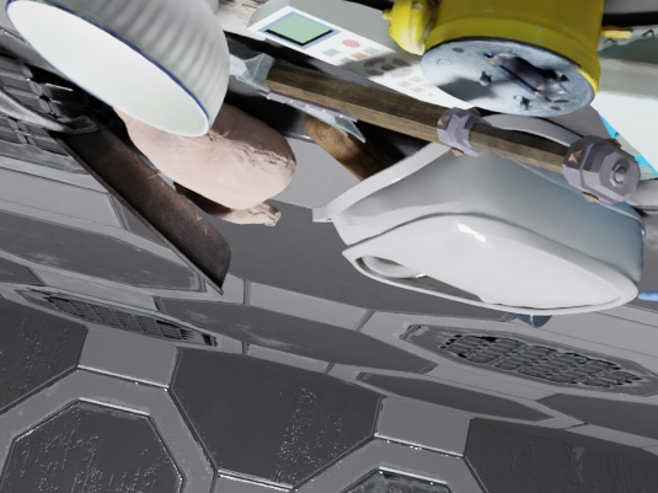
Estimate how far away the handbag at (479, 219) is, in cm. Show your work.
Edges: (314, 213), (637, 286)
True size ≈ 22.7 cm
Size in the image = sqrt((637 - 314)^2 + (286 - 213)^2) = 331 px
Focal length ≈ 1130 px
Depth = focal length * true size / size in the image = 1130 * 22.7 / 331 = 77.5 cm
